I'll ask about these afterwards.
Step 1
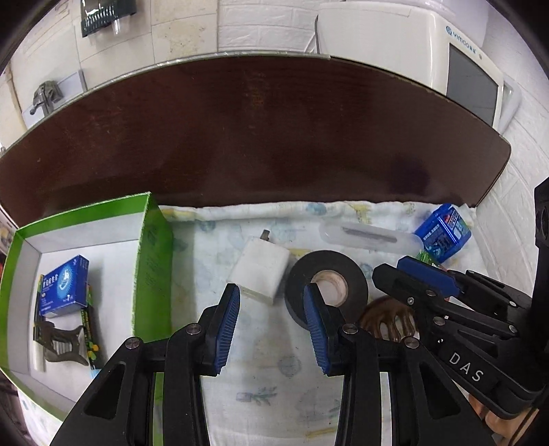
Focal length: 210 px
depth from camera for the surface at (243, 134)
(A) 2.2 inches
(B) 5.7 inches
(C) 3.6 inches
B
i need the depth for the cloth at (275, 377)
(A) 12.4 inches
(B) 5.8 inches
B
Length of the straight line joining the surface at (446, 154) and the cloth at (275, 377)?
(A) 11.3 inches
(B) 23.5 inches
A
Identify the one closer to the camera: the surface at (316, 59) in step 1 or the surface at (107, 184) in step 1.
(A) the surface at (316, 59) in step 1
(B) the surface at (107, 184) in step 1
A
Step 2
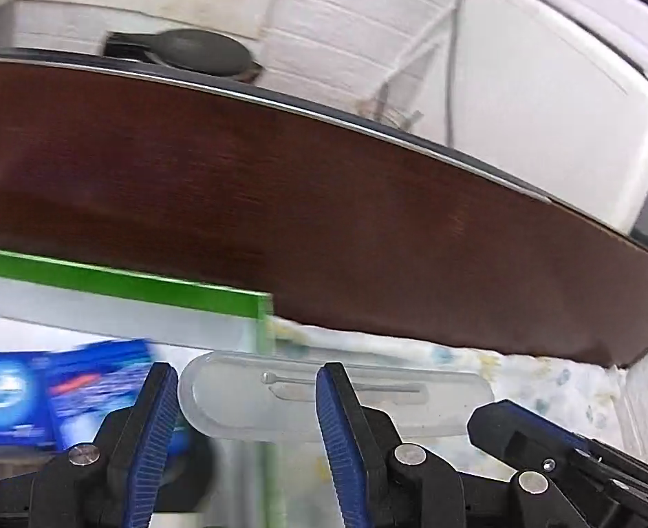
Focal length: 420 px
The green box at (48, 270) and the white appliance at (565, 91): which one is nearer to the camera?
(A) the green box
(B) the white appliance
A
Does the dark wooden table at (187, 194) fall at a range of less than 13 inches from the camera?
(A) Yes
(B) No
A
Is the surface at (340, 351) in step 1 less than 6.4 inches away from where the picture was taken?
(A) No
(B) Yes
B
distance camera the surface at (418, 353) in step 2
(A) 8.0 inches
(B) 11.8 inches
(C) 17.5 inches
B
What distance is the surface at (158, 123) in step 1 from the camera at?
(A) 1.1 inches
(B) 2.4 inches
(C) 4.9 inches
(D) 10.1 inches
C
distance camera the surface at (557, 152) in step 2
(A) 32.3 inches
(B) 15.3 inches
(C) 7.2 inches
B
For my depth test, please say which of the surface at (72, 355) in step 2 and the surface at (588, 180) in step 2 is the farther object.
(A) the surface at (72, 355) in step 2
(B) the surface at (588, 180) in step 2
B
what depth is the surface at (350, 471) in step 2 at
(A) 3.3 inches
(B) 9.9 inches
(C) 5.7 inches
A
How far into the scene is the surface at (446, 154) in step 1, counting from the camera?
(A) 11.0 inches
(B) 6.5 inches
B
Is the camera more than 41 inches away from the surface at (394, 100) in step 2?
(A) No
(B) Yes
A
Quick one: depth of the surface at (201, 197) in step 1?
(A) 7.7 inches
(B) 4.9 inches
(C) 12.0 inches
A
